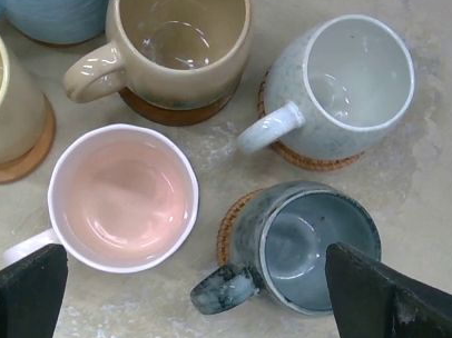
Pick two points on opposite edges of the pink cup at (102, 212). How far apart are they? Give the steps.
Physical span ≈ 8.4 cm
Opposite edges: (97, 269), (111, 126)
Span in pixels = √((111 - 97)² + (269 - 126)²) = 144 px
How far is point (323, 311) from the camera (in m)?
0.272
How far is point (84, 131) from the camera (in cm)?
35.1
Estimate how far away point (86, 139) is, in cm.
25.6
